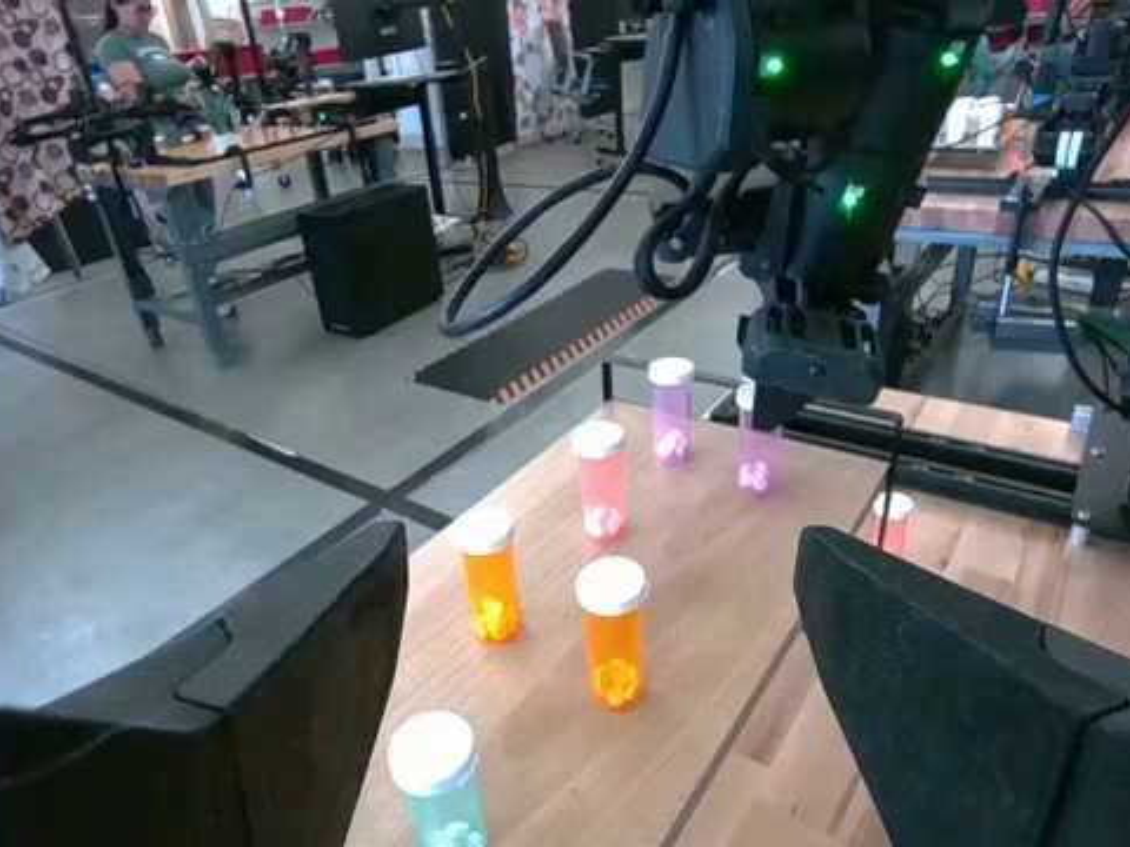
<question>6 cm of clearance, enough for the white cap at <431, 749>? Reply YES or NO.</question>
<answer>YES</answer>
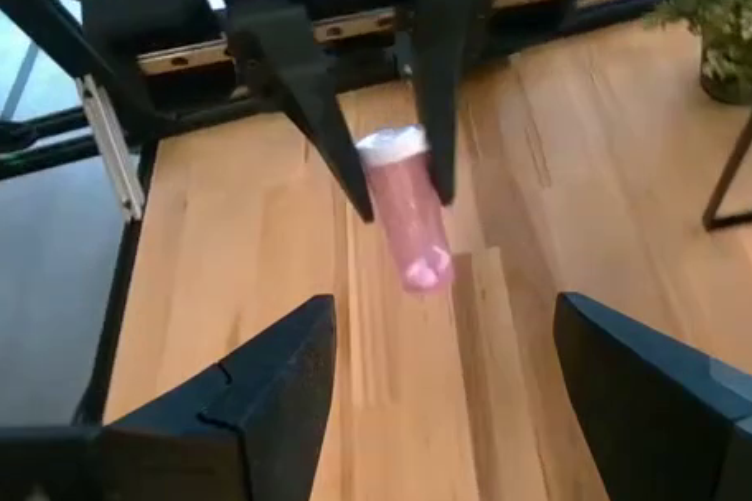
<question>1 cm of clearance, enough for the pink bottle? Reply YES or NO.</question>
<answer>NO</answer>
